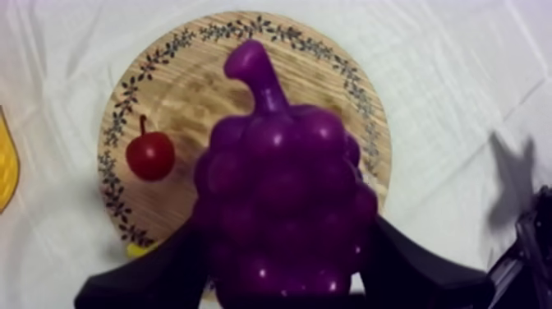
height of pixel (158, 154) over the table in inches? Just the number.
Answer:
1.6
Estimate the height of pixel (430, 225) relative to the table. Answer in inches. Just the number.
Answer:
0.0
